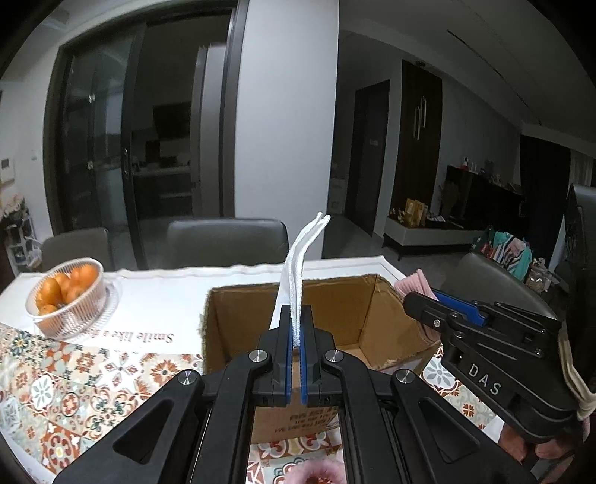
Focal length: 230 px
the surface at column 348, row 131 camera depth ... 316.4 cm.
the folded white cloth at column 298, row 276 z-depth ... 11.8 cm.
the worktop at column 157, row 294 z distance from camera ... 45.7 cm.
farther from lens, the box at column 335, row 309 or the surface at column 462, row 141 ... The surface at column 462, row 141.
farther from lens, the surface at column 203, row 139 or the surface at column 157, row 335 ... The surface at column 203, row 139.
